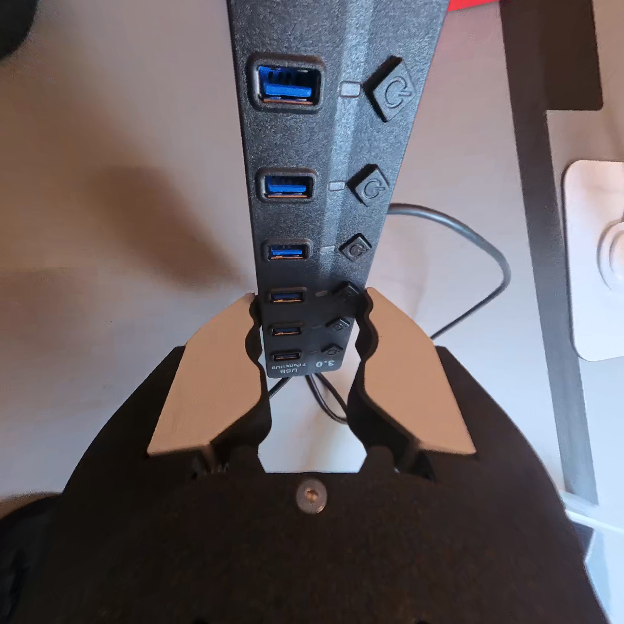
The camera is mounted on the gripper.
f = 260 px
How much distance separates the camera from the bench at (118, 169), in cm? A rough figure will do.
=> 19
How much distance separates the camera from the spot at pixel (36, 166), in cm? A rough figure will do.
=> 18
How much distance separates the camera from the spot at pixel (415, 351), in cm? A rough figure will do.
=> 9
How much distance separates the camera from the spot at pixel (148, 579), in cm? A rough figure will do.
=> 4
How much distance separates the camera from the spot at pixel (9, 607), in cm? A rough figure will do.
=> 16
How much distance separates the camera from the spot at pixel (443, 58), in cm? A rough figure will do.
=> 25
